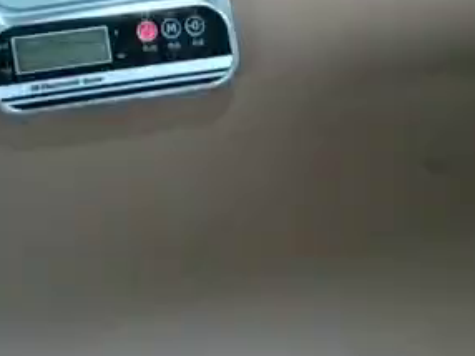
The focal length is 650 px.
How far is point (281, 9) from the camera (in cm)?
41.9
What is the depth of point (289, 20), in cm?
42.0
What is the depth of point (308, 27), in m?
0.422
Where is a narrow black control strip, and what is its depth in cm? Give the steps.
Position in the image: (112, 55)
Opposite edges: (104, 16), (112, 71)
Span in the image = √((112 − 104)² + (71 − 16)²) = 56 px
True span ≈ 3.2 cm
Depth = focal length × true span ÷ span in the image = 650 × 3.2 ÷ 56 = 37.1 cm
